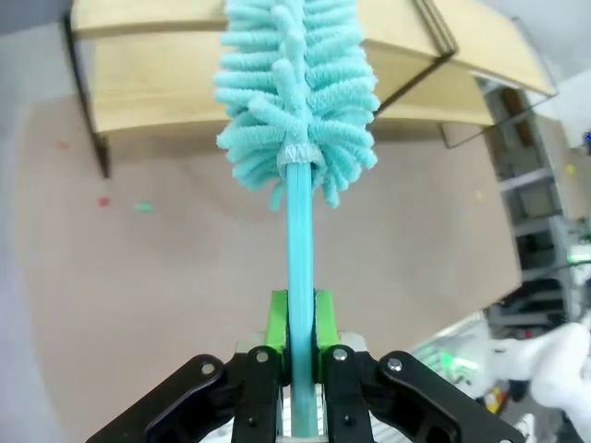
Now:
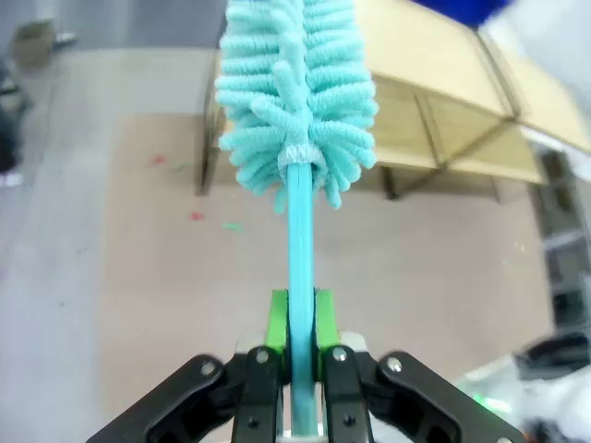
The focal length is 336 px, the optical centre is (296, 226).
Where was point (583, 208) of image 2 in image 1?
[546, 147]
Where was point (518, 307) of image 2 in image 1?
[477, 259]
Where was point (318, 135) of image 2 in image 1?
moved
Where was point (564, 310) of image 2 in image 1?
[533, 251]
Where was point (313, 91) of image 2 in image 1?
moved
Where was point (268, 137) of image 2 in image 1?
moved
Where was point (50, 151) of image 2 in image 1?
out of view
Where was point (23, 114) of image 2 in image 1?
out of view
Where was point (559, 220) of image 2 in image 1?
[519, 155]
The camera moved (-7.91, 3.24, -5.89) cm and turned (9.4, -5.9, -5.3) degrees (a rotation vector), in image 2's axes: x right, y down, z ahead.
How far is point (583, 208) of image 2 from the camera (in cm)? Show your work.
In image 1: (546, 147)
Lens distortion: too large to triangulate
Estimated depth ≈ 133.9 cm
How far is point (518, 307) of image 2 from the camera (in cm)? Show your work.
In image 1: (477, 259)
Lens distortion: too large to triangulate
Estimated depth ≈ 77.4 cm
